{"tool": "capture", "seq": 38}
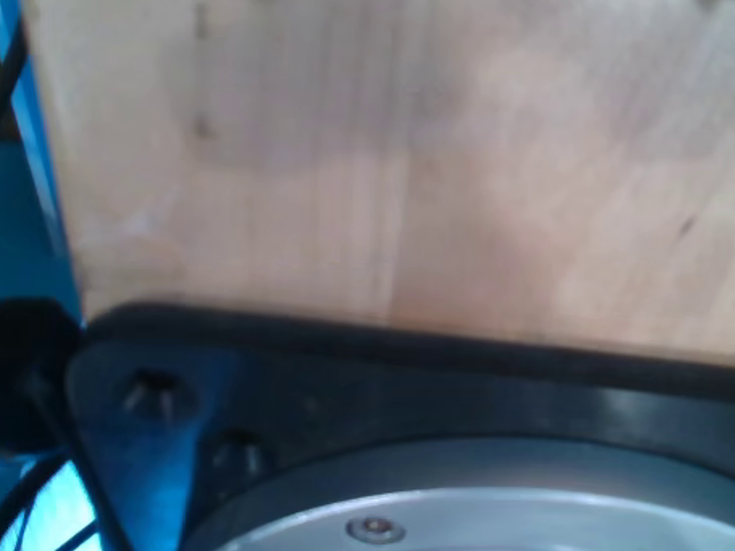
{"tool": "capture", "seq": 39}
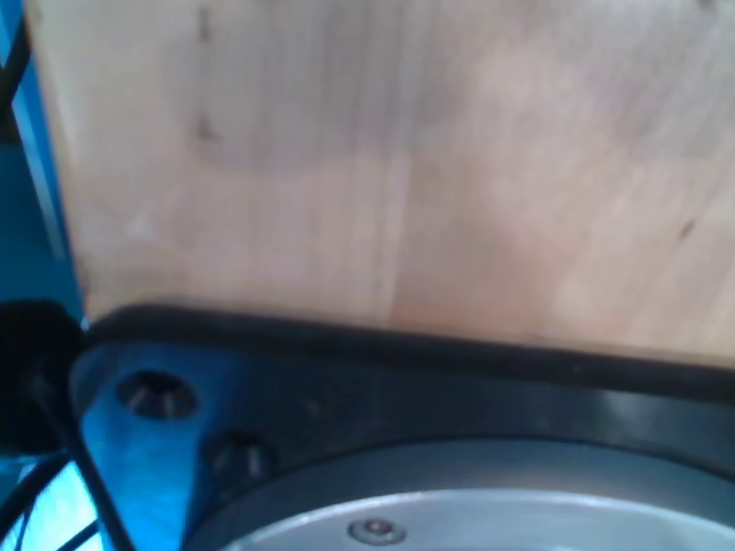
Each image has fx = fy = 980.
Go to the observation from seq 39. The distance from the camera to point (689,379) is 13.5 cm.
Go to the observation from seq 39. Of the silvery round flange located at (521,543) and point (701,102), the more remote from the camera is the silvery round flange located at (521,543).
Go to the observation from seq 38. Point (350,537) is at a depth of 14.7 cm.
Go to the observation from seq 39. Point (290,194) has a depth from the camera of 12.0 cm.
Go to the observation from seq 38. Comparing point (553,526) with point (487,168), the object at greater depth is point (553,526).
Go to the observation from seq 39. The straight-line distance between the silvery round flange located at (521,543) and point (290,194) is 6.3 cm.
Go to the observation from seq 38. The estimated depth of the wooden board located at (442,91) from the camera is 10.7 cm.
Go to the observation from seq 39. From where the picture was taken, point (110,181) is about 12.2 cm away.
